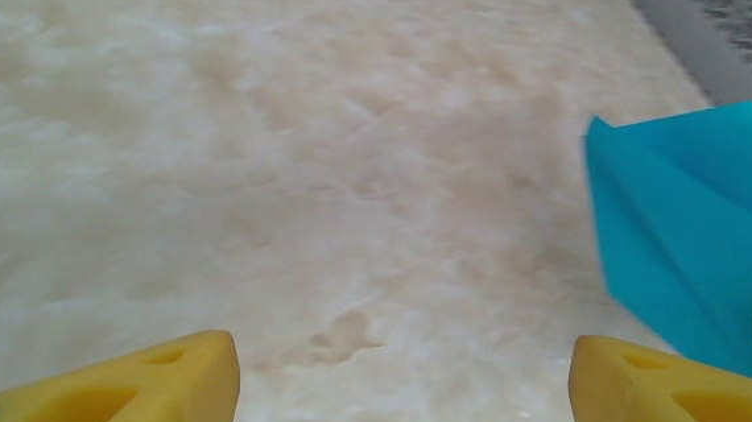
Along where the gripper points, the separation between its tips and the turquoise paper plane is 0.164 meters.
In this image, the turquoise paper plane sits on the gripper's right.
